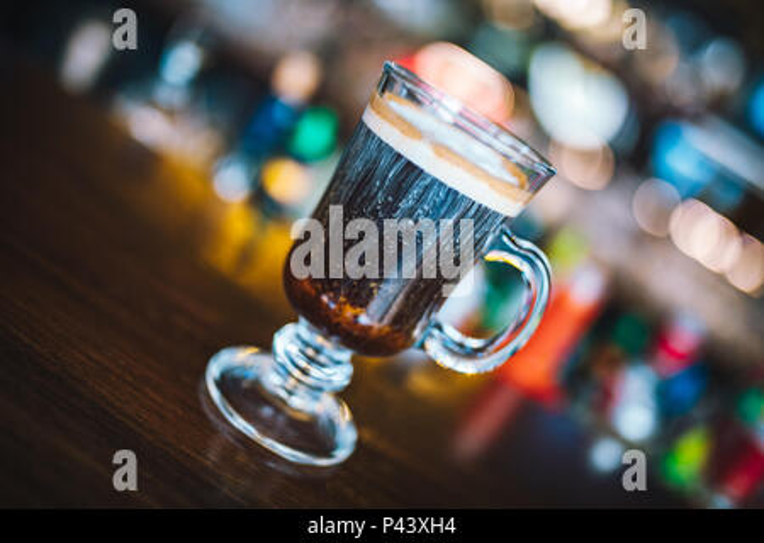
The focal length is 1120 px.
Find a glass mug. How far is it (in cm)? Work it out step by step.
Position in the image: (389, 304)
Opposite edges: (264, 443), (488, 121)
Size in the image = sqrt((488 - 264)^2 + (443 - 121)^2) = 392 px
Real size: about 14.7 cm
Distance from the camera = focal length * real size / size in the image = 1120 * 14.7 / 392 = 42.0 cm
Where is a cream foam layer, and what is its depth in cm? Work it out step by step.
Position in the image: (460, 150)
Opposite edges: (369, 106), (525, 204)
Size in the image = sqrt((525 - 369)^2 + (204 - 106)^2) = 184 px
Real size: about 6.7 cm
Distance from the camera = focal length * real size / size in the image = 1120 * 6.7 / 184 = 40.8 cm
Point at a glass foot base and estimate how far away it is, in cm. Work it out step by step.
Position in the image: (279, 409)
Opposite edges: (207, 365), (350, 452)
Size in the image = sqrt((350 - 207)^2 + (452 - 365)^2) = 167 px
Real size: about 6.4 cm
Distance from the camera = focal length * real size / size in the image = 1120 * 6.4 / 167 = 42.9 cm
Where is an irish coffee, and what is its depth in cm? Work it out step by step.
Position in the image: (413, 192)
Opposite edges: (342, 341), (457, 128)
Size in the image = sqrt((457 - 342)^2 + (341 - 128)^2) = 242 px
Real size: about 9.0 cm
Distance from the camera = focal length * real size / size in the image = 1120 * 9.0 / 242 = 41.7 cm
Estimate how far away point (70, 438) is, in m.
0.351
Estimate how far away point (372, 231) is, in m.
0.414
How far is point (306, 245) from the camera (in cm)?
43.3
